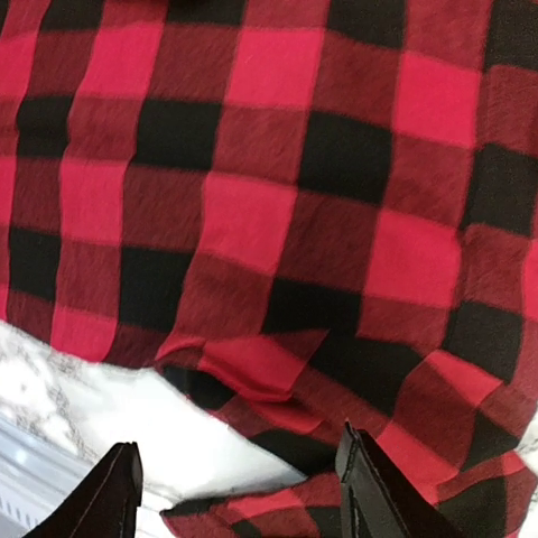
- How far do I shift left or right to line up with the cloth at (311, 207)? I need it in m. Just the number. Use signs: + is right.
= 0.036
- Estimate how much forward motion is left before the fingertips come level with the cloth at (311, 207). I need it in m. Just the number.
= 0.098
- vertical offset, wrist-cam image, gripper line to the cloth at (311, 207)
I need it in m. Just the number. Count down as positive.
= -0.038
